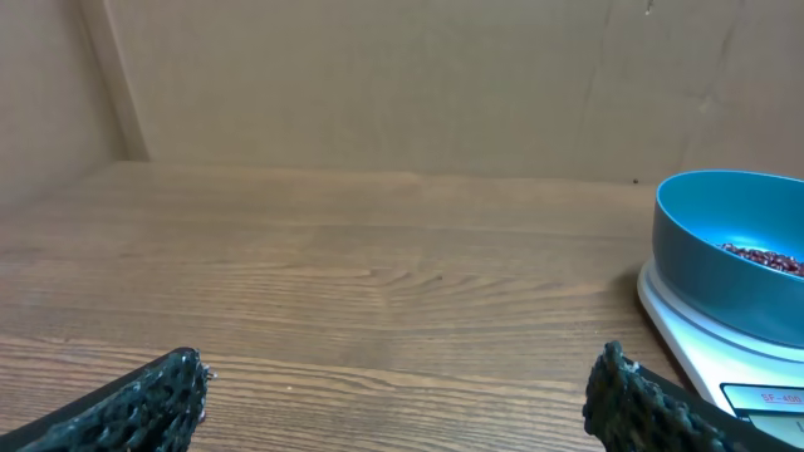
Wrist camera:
Measure the sideways offset of the white scale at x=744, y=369 from the jaws. (in centimeters) Return JSON. Positive means right.
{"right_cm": 22.8}
Going 20 centimetres along the direction the fingers point: short of the white scale still? Return JSON.
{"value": false}
Is the blue bowl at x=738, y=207 on the left or right of the gripper as seen in the photo? Return JSON.
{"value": "right"}
Approach-axis distance from fingertips to the blue bowl, please. (in centimeters) Return JSON.
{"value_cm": 25.9}
